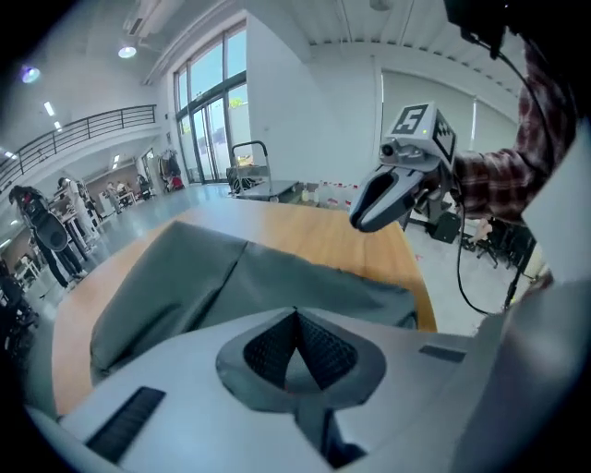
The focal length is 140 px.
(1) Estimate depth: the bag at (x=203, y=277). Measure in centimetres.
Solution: 28.4 centimetres.
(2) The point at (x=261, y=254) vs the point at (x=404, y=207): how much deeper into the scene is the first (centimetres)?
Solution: 19.9 centimetres.
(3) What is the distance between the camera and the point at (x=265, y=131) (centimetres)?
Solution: 226.6 centimetres.
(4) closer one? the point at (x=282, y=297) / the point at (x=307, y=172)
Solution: The point at (x=282, y=297).
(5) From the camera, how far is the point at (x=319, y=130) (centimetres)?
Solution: 195.9 centimetres.
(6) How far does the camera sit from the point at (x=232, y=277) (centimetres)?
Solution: 28.8 centimetres.
